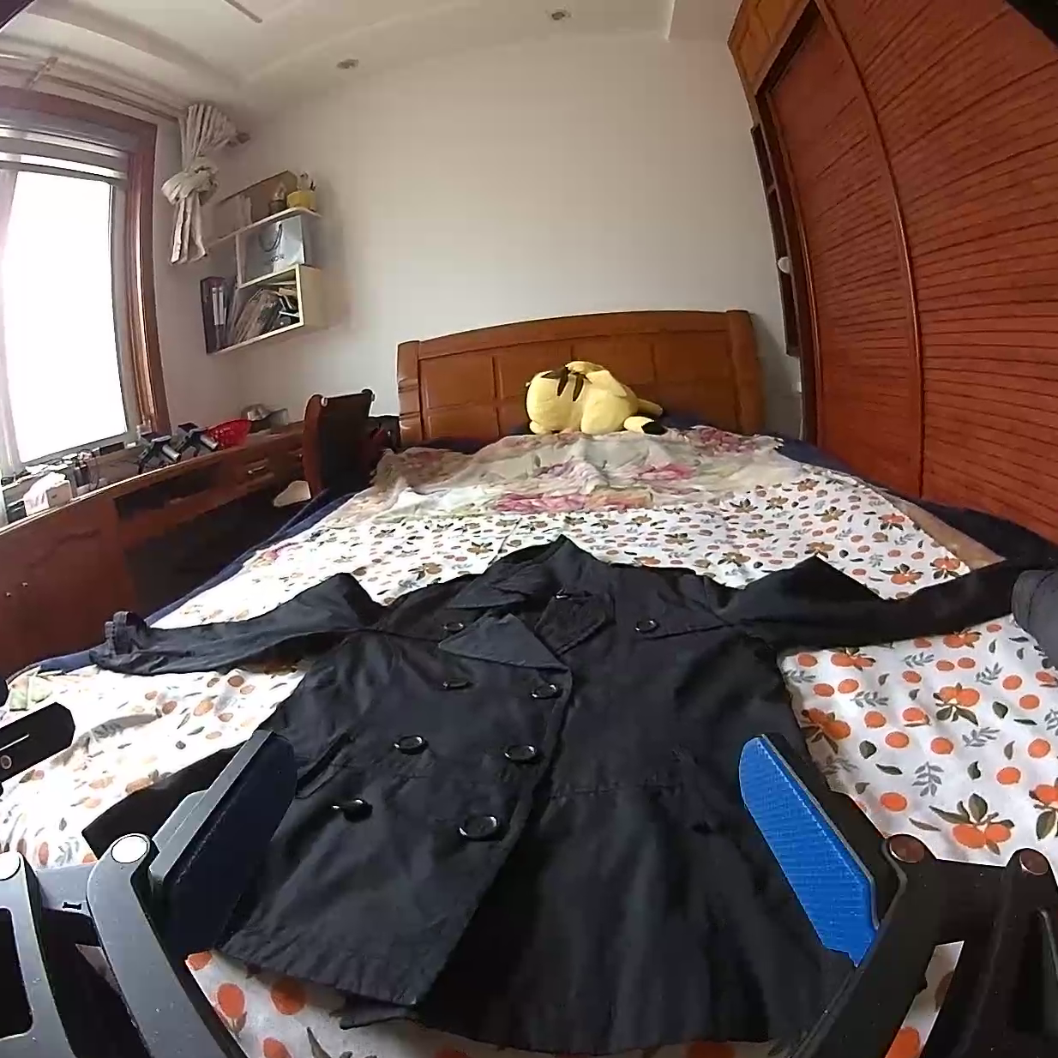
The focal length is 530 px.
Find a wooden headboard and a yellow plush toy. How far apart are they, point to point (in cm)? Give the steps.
Wooden headboard: at (690, 362), depth ≈ 199.9 cm
Yellow plush toy: at (580, 396), depth ≈ 189.1 cm
Gap in the image plane ≈ 53.1 cm
Depth gap = 199.9 - 189.1 = 10.8 cm
Distance = √(gap in the image plane² + depth gap²) = √(53.1² + 10.8²) = 54.2 cm
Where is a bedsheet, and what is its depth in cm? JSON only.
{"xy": [947, 748], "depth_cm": 22.3}
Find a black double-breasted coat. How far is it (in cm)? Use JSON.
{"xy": [519, 845], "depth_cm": 21.7}
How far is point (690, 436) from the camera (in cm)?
175.6
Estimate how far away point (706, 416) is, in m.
2.029
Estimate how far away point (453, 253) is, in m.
2.058
